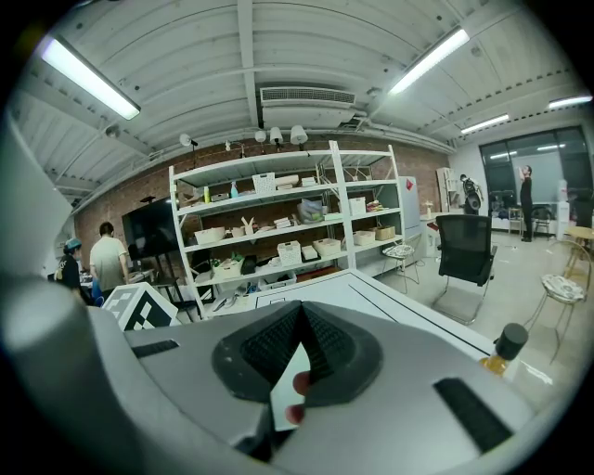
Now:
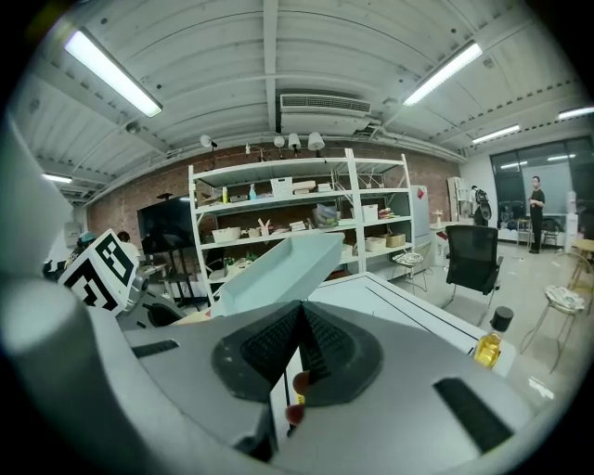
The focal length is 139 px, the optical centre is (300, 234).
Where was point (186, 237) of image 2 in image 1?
[171, 241]
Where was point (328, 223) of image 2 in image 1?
[313, 218]
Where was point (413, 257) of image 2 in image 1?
[404, 249]
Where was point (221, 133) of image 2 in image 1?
[202, 131]
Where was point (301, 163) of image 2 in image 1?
[283, 158]
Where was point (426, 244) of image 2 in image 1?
[417, 235]
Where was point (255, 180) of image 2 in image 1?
[238, 178]
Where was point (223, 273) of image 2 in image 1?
[209, 275]
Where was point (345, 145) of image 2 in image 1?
[330, 138]
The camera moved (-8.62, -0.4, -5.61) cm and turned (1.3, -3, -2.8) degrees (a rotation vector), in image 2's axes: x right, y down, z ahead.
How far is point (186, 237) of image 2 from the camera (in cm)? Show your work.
Match in image 1: (171, 241)
Lens distortion: too large to triangulate
Estimated depth: about 170.2 cm
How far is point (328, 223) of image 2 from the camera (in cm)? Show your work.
Match in image 1: (313, 218)
Lens distortion: small
With the camera's turn undone = (313, 218) rotated by (-1.3, 3, 2.8) degrees = (321, 222)
Parallax in x = 321 - 328 = -7 px, too small to triangulate
Estimated depth: about 159.2 cm
